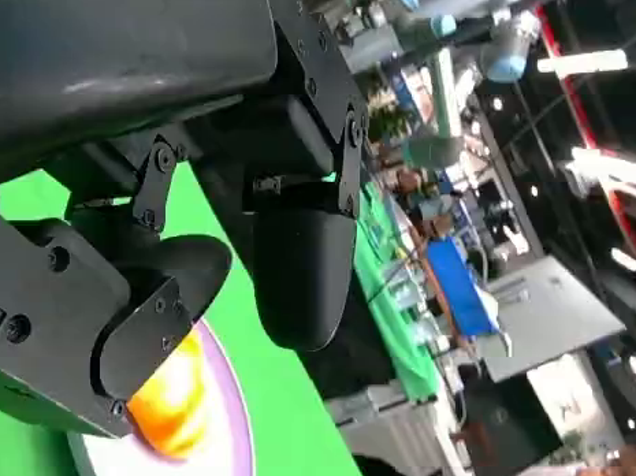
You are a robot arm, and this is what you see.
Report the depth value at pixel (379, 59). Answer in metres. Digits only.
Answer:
1.790
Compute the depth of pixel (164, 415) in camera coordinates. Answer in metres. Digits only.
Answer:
0.334
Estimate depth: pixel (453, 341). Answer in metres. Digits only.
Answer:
1.276
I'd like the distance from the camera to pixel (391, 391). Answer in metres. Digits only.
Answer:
1.100
